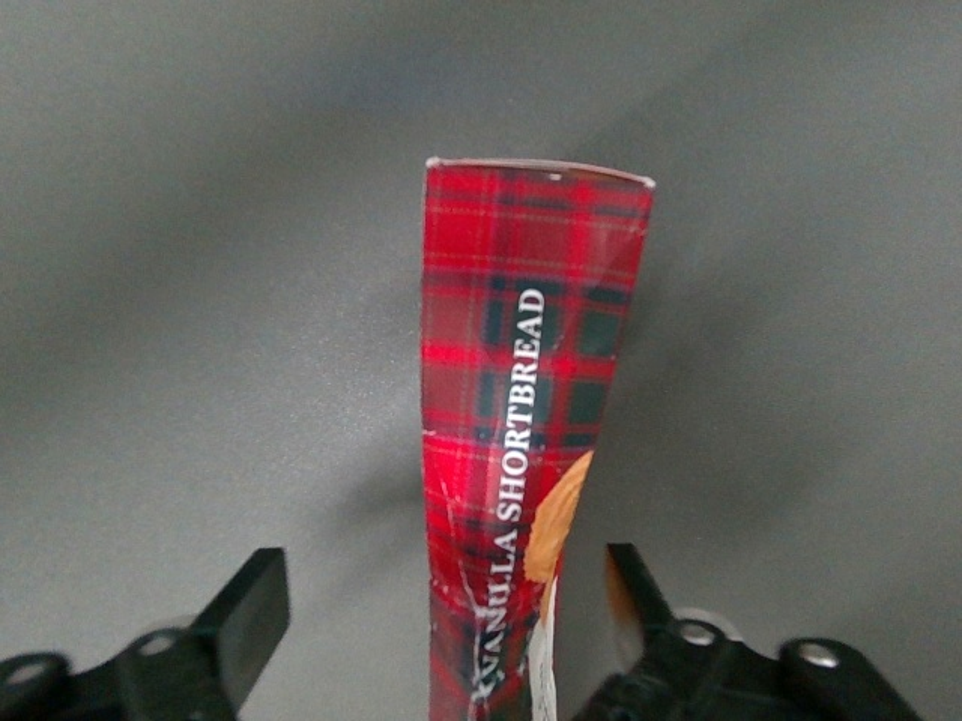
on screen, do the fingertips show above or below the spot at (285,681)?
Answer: above
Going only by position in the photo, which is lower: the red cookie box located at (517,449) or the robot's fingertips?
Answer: the robot's fingertips
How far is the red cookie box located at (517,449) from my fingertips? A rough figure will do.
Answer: 7 cm
